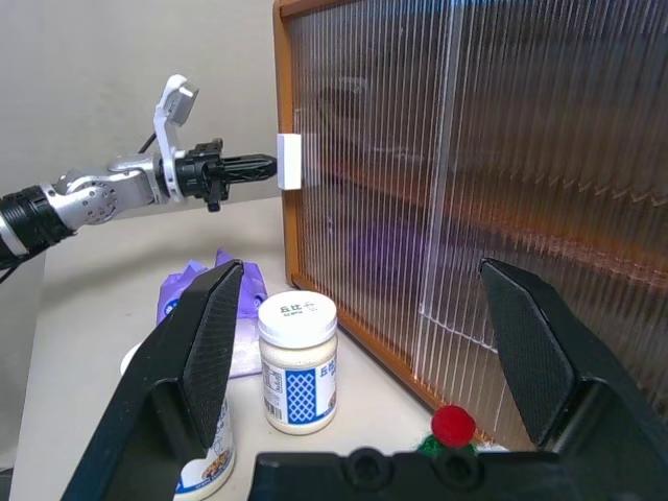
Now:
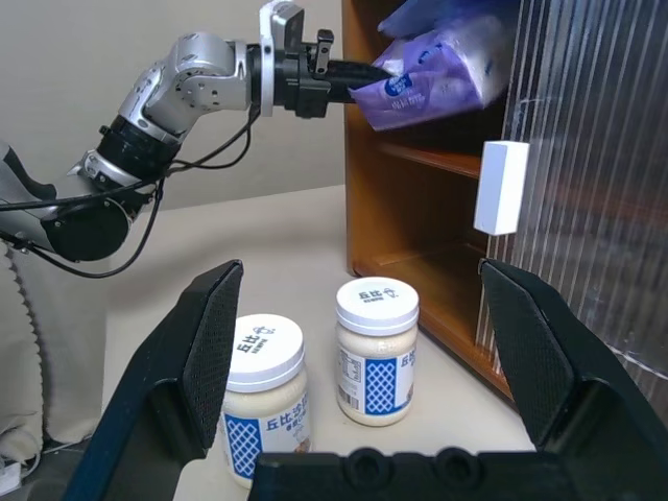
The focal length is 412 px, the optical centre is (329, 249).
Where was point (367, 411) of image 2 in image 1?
[290, 421]
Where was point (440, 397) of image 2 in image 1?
[364, 403]
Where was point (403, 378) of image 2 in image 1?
[323, 387]
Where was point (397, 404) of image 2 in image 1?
[318, 412]
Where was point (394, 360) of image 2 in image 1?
[312, 371]
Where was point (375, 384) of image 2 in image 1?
[295, 394]
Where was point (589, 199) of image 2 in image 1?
[481, 218]
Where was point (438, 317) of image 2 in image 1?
[365, 326]
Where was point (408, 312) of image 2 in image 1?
[327, 324]
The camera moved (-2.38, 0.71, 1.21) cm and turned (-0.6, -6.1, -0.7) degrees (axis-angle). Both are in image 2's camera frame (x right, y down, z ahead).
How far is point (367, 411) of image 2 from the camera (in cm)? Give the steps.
In image 1: (290, 421)
Lens distortion: small
Without the rotation = (290, 421) rotated by (0.6, 6.1, 0.7) degrees = (332, 415)
Shift in x = 332 - 367 = -35 px
Pixels from centre = 332 - 329 = 3 px
Depth = (focal length * move right - pixels from centre * move ahead) / shift = (412 * (-2.38) - 3 * 1.21) / (-35) = (-980.56 - 3.63) / (-35) = -984.19 / (-35) = 28.1 cm
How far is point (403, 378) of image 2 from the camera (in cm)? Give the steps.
In image 1: (323, 387)
Lens distortion: small
Without the rotation = (323, 387) rotated by (0.6, 6.1, 0.7) degrees = (365, 383)
Shift in x = 365 - 403 = -38 px
Pixels from centre = 365 - 329 = 36 px
Depth = (focal length * move right - pixels from centre * move ahead) / shift = (412 * (-2.38) - 36 * 1.21) / (-38) = (-980.56 - 43.56) / (-38) = -1024.12 / (-38) = 27.0 cm
